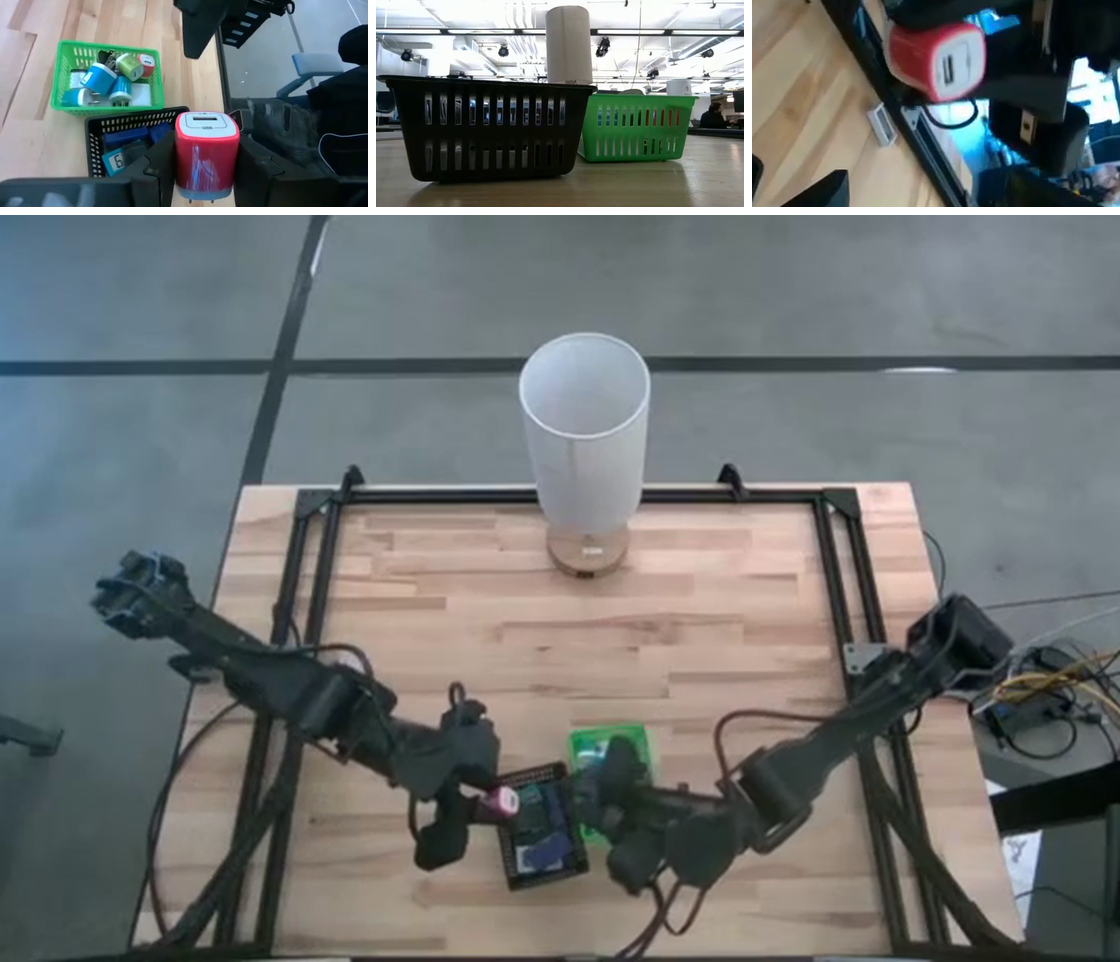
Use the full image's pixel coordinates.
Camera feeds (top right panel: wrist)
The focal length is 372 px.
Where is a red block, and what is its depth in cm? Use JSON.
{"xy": [936, 60], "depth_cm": 13.9}
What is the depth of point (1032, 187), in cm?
9.2
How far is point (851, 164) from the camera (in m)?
0.492
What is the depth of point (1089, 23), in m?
0.170
